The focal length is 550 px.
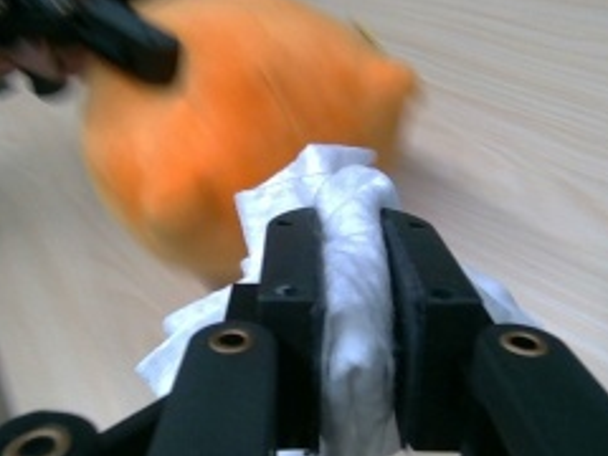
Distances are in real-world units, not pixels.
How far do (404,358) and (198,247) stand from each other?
121mm

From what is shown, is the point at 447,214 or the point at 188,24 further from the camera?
the point at 447,214

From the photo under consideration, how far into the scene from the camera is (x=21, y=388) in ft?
0.844

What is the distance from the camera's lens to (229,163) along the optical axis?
7.08 inches

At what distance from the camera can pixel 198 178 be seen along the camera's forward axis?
0.178m

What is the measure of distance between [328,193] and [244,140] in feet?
0.252

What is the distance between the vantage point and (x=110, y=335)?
26.5cm

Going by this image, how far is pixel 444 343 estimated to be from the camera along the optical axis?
0.072 meters

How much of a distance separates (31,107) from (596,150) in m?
0.452

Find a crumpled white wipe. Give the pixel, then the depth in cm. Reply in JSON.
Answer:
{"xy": [343, 252], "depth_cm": 9.2}

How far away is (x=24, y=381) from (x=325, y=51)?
207 millimetres

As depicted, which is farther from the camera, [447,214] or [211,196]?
[447,214]

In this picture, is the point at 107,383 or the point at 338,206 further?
the point at 107,383

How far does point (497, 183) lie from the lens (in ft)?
0.865

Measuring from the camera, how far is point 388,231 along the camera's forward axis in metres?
0.098

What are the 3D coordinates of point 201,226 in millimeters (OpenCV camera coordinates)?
(-34, -1, 183)

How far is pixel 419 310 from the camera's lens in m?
0.073

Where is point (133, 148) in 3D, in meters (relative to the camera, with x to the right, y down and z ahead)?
(-0.058, -0.027, 0.186)
